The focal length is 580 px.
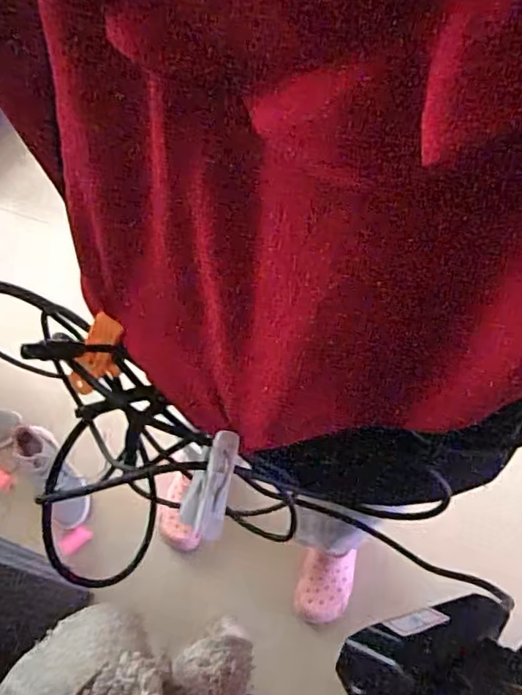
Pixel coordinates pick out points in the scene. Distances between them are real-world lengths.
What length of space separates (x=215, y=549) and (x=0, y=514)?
0.440 metres

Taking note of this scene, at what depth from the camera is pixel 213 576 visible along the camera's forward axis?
119.1 cm

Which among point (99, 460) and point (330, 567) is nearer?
point (330, 567)

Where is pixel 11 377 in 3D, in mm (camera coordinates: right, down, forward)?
(-512, 63, 1190)

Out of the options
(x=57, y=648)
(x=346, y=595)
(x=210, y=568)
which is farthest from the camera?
(x=210, y=568)

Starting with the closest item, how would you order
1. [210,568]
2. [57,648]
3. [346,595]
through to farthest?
[57,648] < [346,595] < [210,568]

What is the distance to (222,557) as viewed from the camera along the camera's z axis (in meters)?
1.214

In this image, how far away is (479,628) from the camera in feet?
0.774

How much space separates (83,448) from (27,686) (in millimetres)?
1133

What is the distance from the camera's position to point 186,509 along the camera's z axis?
31.9 cm

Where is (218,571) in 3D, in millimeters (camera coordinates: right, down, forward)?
(-90, 473, 1200)

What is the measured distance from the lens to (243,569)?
121.3cm

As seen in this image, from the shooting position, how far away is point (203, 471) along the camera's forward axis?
0.314 m

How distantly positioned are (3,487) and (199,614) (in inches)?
18.75

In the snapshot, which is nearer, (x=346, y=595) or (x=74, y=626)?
(x=74, y=626)

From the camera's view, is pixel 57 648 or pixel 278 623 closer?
pixel 57 648

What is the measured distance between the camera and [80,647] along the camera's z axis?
0.149 metres

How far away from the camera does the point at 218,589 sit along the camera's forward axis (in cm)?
118.1

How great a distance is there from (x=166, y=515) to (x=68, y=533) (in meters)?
0.195

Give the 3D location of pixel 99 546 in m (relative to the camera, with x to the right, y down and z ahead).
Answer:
(-0.327, 0.403, 1.155)

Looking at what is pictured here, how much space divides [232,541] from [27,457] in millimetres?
460

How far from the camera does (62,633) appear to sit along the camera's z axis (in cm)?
15.4

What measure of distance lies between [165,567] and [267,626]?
0.792 feet
